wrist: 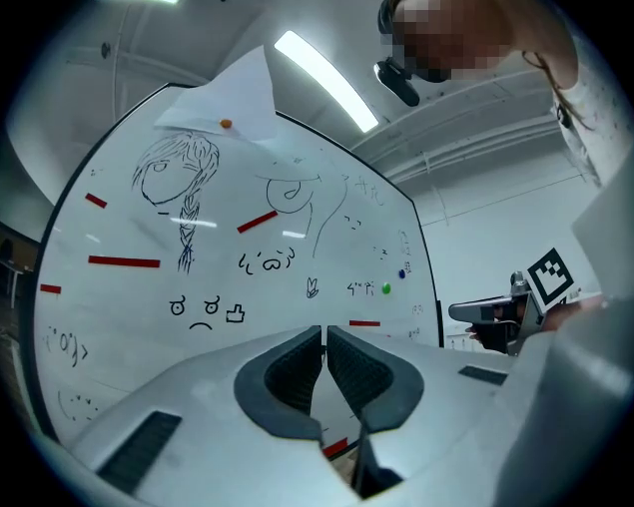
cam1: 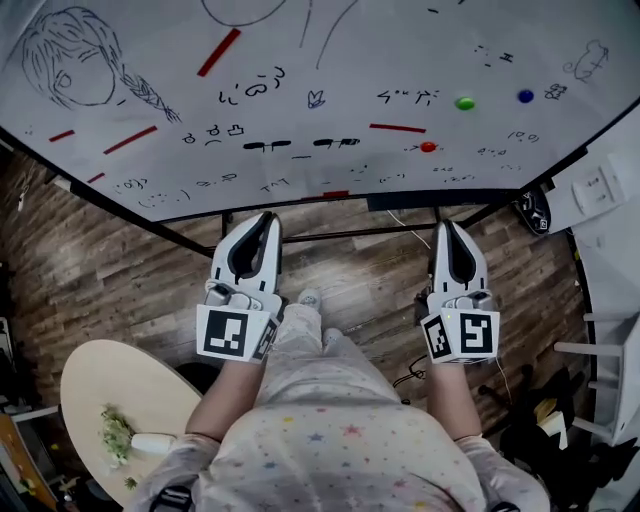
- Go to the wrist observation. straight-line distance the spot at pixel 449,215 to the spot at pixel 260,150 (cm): 242.9
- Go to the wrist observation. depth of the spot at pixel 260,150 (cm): 29.2
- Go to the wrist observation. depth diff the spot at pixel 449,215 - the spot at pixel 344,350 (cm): 157.8
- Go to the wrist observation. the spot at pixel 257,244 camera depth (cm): 23.6
